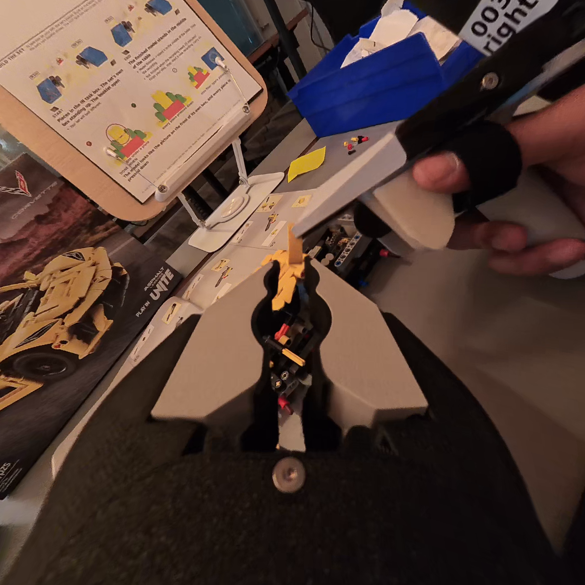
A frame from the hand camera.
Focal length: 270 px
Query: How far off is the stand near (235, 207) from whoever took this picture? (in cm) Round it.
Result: 56 cm
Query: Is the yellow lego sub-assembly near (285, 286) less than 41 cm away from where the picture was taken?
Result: Yes
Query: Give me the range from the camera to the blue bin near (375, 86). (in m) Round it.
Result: 0.40 m
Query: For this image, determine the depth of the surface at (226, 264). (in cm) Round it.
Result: 44 cm
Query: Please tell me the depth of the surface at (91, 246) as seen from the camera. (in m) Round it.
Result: 0.41 m
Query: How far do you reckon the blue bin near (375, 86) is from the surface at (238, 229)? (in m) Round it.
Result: 0.32 m
